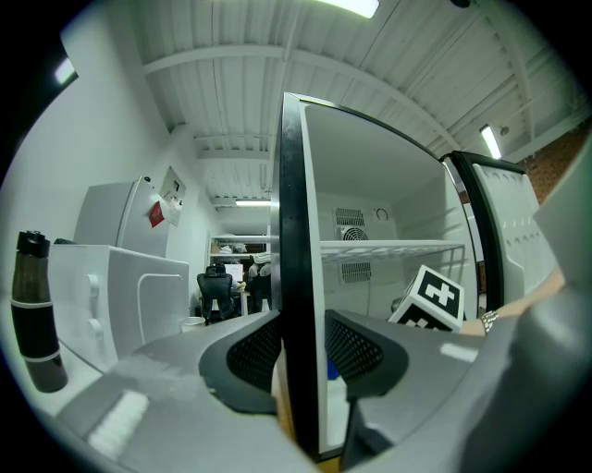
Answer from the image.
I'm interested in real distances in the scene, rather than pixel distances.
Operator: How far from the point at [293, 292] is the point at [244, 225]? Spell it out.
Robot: Four hundred twenty-two centimetres
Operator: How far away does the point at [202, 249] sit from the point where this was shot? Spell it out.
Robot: Two hundred sixty-eight centimetres
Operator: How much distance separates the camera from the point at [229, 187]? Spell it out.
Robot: Three hundred seven centimetres
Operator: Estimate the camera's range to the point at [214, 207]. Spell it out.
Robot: Three hundred forty-nine centimetres
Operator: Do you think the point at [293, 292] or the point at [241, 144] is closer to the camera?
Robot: The point at [293, 292]
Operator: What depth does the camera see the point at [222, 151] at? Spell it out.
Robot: One hundred ninety-nine centimetres
